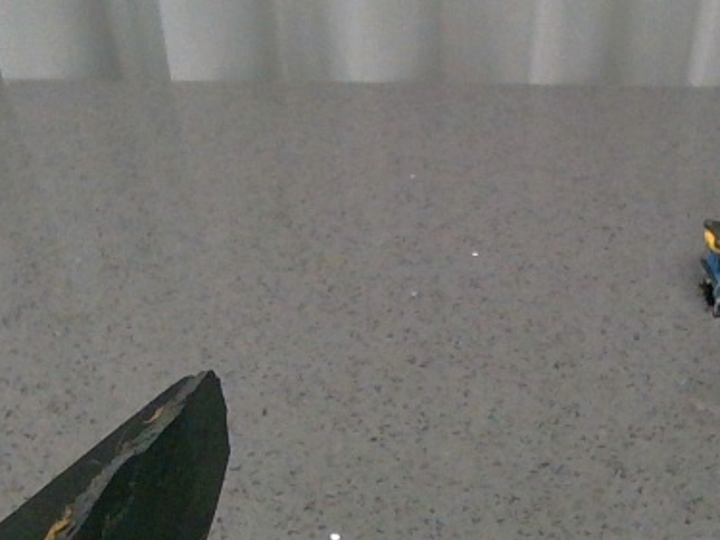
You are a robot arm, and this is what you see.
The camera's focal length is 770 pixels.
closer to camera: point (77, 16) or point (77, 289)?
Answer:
point (77, 289)
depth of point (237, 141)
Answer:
57.6 cm
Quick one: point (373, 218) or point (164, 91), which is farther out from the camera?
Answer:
point (164, 91)
